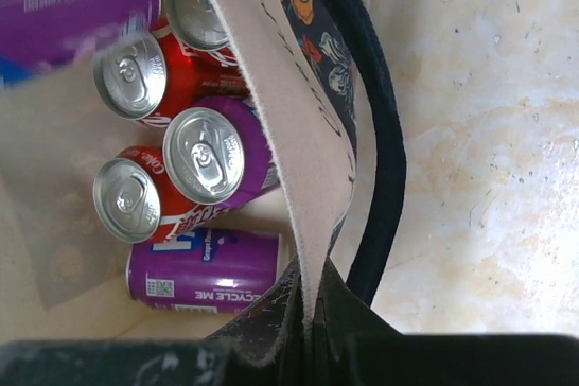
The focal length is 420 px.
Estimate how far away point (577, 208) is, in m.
0.270
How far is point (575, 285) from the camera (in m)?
0.280
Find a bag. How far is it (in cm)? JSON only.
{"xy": [52, 263], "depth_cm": 26.2}
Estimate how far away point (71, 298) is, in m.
0.273
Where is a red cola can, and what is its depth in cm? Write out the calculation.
Location: (139, 205)
Opposite edges: (106, 163), (181, 234)
Size in the image = √((181 - 106)² + (234 - 163)²) = 103 px
Physical size ≈ 6.2 cm
Distance from the camera = focal length × physical size / size in the image = 420 × 6.2 / 103 = 25.3 cm
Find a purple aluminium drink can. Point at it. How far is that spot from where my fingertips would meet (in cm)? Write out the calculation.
Where the fingertips would meet: at (311, 260), depth ≈ 14.9 cm
Purple aluminium drink can: at (210, 269), depth ≈ 29.2 cm
Forward = object depth - fingertip depth = 29.2 - 14.9 = 14.3 cm
Right of the fingertips ≈ -7.5 cm
Down from the fingertips ≈ 2.6 cm
Total distance = √(forward² + right² + down²) = √(14.3² + (-7.5)² + 2.6²) = 16.4 cm
